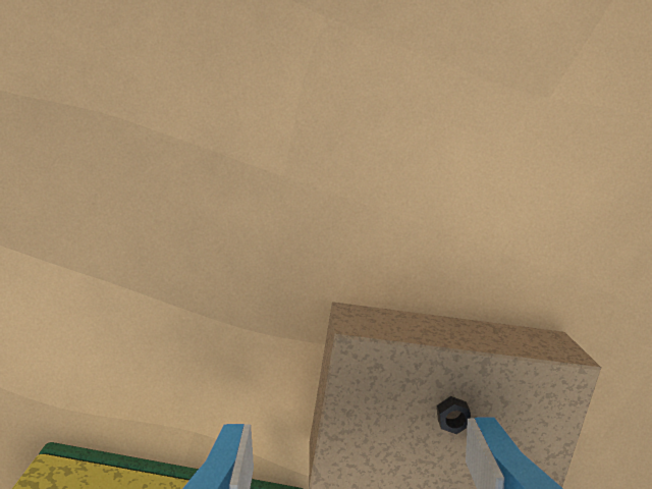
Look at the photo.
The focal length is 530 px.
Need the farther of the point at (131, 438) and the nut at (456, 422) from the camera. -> point at (131, 438)
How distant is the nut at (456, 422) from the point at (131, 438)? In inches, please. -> 4.8
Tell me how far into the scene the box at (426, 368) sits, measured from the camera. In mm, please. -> 168
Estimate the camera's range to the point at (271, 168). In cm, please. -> 17.6
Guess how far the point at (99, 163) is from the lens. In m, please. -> 0.175
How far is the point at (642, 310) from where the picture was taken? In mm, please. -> 194
